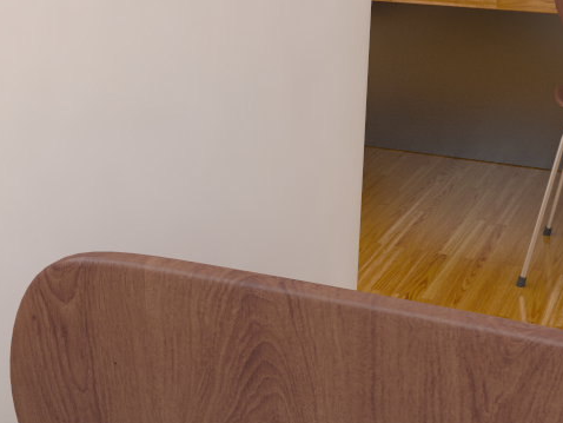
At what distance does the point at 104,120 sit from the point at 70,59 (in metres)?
0.04

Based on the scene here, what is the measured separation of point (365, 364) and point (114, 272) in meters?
0.12

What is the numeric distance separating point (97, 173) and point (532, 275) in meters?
1.85

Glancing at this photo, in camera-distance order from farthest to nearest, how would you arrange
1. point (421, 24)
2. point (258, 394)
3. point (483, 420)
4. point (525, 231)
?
point (421, 24), point (525, 231), point (258, 394), point (483, 420)

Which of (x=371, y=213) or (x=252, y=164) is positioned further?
(x=371, y=213)

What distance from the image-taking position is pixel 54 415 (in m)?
0.51

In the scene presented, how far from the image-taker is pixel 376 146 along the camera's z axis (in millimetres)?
3357

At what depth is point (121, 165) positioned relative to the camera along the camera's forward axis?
0.64 m

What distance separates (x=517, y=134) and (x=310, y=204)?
8.32ft

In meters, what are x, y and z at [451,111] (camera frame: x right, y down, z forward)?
(0.52, -0.31, 3.22)

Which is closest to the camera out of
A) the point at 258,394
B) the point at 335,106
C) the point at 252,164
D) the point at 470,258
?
the point at 258,394

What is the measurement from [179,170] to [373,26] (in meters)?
2.66

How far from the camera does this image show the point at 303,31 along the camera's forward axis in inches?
26.8

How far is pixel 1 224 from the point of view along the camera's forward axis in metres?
0.65

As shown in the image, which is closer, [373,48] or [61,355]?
[61,355]

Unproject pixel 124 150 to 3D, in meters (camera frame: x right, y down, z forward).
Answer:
(-0.10, -0.04, 0.64)

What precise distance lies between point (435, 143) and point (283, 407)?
285 cm

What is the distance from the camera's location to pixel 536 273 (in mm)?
2361

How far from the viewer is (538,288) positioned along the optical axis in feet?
7.49

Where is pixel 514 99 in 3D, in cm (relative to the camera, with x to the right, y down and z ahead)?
(69, -34, 314)

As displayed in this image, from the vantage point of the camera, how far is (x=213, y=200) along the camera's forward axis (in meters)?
0.67

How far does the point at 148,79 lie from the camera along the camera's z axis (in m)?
0.63

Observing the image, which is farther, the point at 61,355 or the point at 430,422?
the point at 61,355
